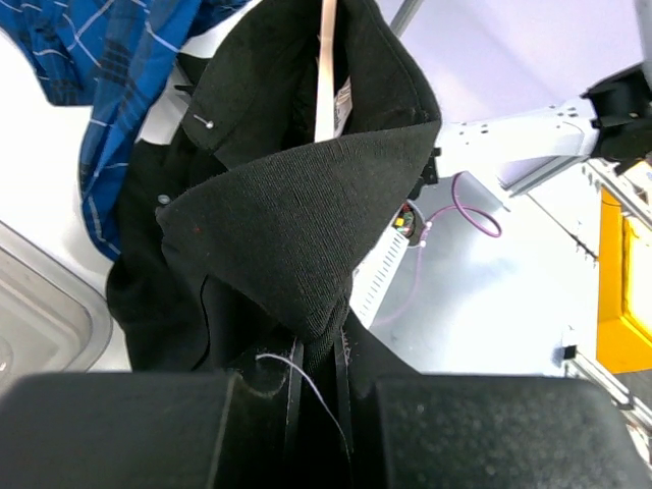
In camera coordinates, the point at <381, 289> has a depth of 59.7 cm.
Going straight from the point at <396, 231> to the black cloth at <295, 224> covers 58.6 cm.
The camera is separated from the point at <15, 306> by 37.4 cm.
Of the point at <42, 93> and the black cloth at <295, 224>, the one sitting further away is the point at <42, 93>.
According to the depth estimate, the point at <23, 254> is 39.4 cm from the camera.
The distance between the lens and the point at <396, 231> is 66.5 cm.
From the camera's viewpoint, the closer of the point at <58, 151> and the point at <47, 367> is the point at <47, 367>.
